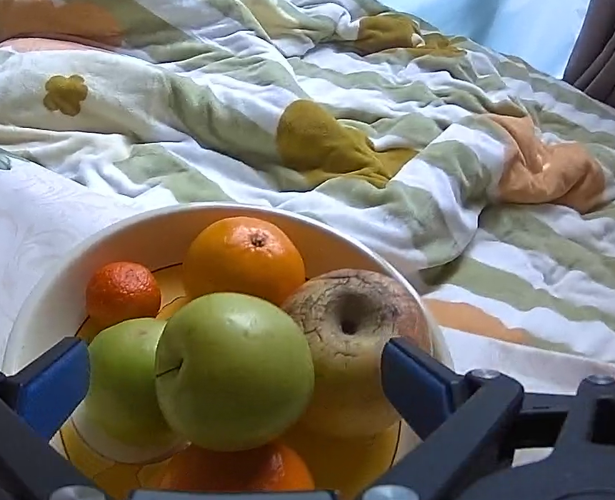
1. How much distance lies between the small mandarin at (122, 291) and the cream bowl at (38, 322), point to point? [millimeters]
approximately 41 millimeters
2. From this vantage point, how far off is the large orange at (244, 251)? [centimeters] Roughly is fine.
approximately 24 centimeters
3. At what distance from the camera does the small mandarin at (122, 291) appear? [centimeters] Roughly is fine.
approximately 23 centimeters
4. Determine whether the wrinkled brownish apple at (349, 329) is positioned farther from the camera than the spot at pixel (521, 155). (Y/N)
N
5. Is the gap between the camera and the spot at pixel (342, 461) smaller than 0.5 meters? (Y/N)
Y
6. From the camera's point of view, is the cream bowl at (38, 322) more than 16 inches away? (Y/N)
N
